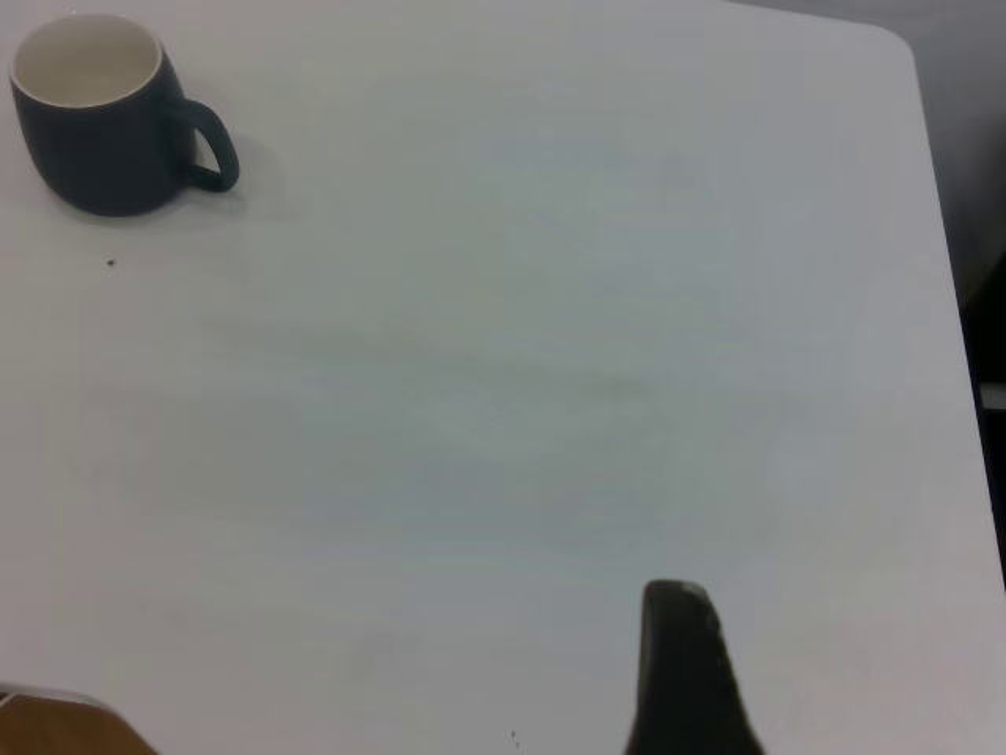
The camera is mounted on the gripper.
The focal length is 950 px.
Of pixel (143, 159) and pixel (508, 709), pixel (508, 709) is lower.
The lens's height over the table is forty-seven centimetres.
